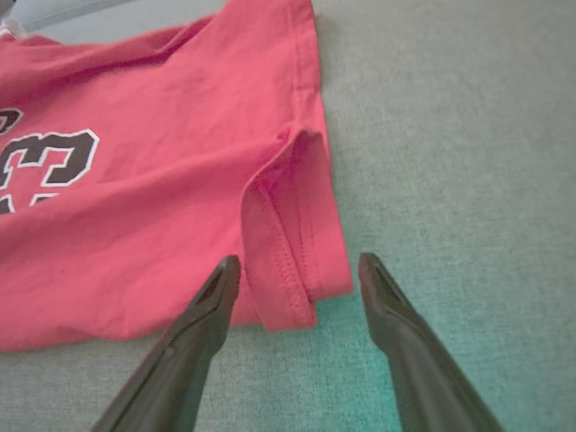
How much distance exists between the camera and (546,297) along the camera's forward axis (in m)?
0.113

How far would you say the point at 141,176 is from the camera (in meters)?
0.145

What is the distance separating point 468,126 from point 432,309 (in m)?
0.102

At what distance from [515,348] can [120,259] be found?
174mm

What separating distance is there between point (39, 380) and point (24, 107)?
18.8 centimetres

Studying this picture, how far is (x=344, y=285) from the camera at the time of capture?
117mm

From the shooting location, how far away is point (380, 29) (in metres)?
0.212

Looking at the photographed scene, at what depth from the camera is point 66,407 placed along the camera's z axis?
0.125 metres

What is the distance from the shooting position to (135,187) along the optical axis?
144mm

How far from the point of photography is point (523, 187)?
0.448 feet

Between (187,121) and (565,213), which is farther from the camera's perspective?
(187,121)

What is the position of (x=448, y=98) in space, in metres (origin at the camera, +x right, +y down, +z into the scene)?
(0.091, -0.067, 0.170)

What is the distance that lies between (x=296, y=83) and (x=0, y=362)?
0.697 feet

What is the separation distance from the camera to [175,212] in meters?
0.145

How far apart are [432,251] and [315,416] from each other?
3.36 inches

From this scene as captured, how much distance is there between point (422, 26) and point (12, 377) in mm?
316

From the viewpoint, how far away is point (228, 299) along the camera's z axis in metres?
0.092

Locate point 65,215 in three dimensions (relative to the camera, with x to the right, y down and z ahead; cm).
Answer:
(-10.9, 0.0, 14.5)

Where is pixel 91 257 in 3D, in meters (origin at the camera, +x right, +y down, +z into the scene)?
(-0.095, 0.020, 0.143)

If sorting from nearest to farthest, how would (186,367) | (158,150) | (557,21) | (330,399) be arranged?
(186,367) < (330,399) < (158,150) < (557,21)

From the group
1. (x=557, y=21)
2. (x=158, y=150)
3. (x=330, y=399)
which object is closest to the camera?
(x=330, y=399)

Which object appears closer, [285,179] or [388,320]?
[388,320]

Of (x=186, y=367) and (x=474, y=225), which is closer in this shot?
(x=186, y=367)
